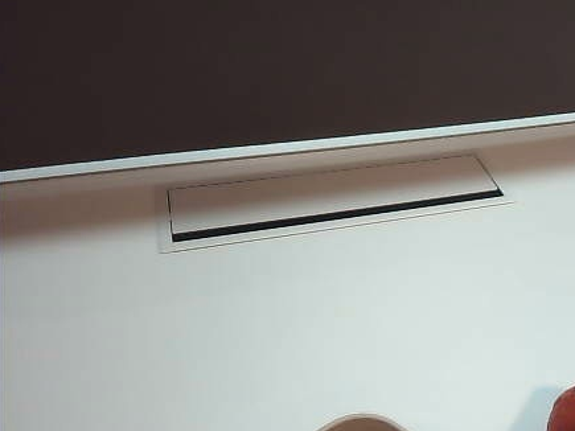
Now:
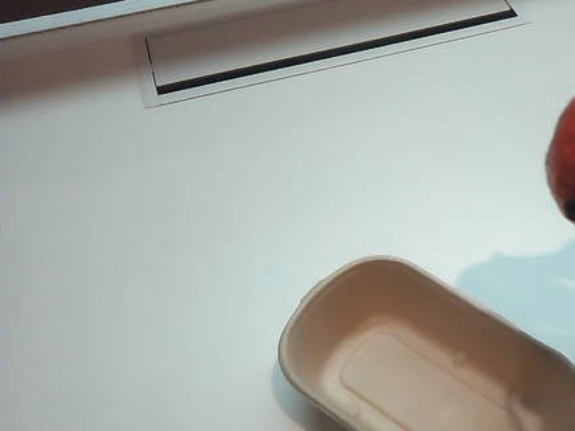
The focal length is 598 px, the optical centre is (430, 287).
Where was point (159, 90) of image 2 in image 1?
[174, 237]
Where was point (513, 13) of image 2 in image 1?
[500, 193]
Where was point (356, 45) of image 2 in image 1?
[356, 211]
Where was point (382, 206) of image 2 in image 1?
[370, 362]
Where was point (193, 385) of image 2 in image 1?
out of view
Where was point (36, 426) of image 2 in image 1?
out of view
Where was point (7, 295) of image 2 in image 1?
out of view
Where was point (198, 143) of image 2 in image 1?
[204, 290]
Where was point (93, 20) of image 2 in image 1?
[120, 169]
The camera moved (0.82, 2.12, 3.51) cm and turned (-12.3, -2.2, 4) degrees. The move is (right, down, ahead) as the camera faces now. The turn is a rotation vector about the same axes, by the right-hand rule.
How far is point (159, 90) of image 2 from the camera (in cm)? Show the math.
In image 1: (174, 237)
Lens distortion: small
Corrected for the turn = (174, 237) rotated by (12.3, 2.2, -4) degrees = (184, 123)
Shift in y = 123 − 90 = 33 px
Pixels from centre = 123 − 287 = -164 px
Depth = (focal length × move down − pixels from centre × move ahead) ÷ shift = (598 × 2.12 − (-164) × 3.51) ÷ 33 = (1267.76 − (-575.64)) ÷ 33 = 1843.4 ÷ 33 = 55.9 cm
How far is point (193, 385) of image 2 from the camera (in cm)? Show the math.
In image 1: out of view, so can't triangulate
Estimated depth ≈ 40.3 cm
